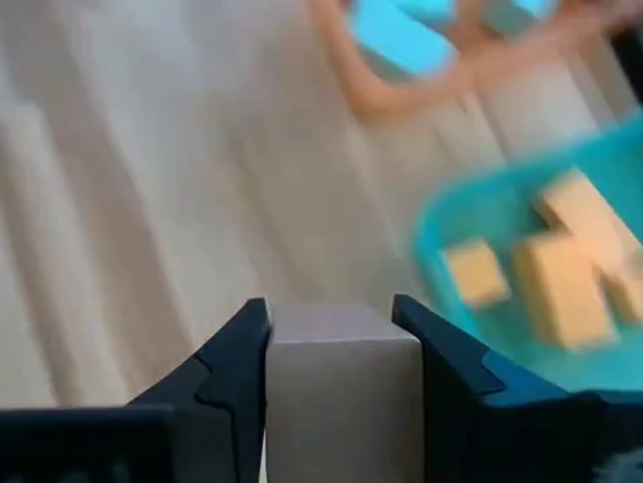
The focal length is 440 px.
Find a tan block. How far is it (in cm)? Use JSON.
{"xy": [575, 208], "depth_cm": 24.9}
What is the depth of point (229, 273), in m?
0.270
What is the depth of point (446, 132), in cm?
28.2
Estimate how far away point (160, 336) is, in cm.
26.5
